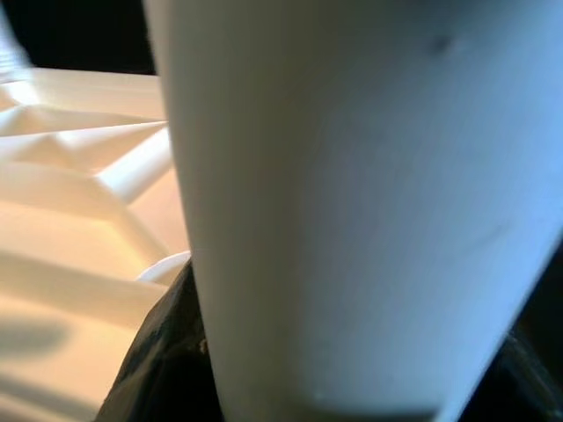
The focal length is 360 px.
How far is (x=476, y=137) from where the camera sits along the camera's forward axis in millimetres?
45

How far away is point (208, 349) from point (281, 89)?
0.044 m

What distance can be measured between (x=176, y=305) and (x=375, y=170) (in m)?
0.043

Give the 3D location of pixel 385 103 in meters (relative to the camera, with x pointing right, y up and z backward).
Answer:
(0.013, 0.013, -0.043)

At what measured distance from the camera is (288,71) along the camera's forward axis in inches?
1.71

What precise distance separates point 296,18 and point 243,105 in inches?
0.49

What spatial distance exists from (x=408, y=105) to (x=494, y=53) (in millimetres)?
11

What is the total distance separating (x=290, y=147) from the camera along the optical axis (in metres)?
0.047

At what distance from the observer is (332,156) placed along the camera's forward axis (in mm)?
46

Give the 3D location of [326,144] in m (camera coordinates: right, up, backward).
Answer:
(0.006, 0.008, -0.046)

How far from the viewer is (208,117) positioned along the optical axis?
1.97 inches

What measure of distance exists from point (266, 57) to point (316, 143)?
0.040 ft

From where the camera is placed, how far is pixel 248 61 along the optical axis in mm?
45

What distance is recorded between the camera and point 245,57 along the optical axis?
4.5 centimetres

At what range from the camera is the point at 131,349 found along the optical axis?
0.206 ft

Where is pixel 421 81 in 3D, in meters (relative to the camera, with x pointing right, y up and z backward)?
(0.017, 0.015, -0.042)

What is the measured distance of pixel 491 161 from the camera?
4.7cm
